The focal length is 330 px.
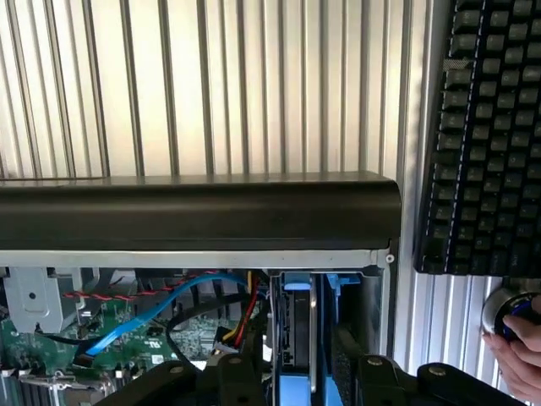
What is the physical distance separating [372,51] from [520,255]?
0.823 feet

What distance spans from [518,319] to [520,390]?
0.084m

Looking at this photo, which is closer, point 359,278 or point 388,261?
point 388,261

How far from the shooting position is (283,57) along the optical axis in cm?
33.7

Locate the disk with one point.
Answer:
(297,339)

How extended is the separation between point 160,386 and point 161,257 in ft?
0.404

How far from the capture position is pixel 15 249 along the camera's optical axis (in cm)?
20.6

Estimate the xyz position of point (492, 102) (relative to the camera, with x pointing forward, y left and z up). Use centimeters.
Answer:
(30.2, -20.4, 9.6)

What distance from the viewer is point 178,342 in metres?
0.381

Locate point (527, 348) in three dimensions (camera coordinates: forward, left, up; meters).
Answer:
(0.324, -0.254, -0.139)

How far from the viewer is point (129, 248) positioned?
0.200 metres

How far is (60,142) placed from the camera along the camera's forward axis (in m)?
0.369

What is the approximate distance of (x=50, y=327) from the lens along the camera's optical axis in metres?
0.293

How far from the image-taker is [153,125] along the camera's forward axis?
0.360m

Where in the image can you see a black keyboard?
[483,127]

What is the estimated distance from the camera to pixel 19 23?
0.346 m

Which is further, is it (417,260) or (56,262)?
(417,260)

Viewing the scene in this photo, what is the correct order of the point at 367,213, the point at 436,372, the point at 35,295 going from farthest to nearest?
the point at 35,295 → the point at 367,213 → the point at 436,372

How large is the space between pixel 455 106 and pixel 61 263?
1.117ft
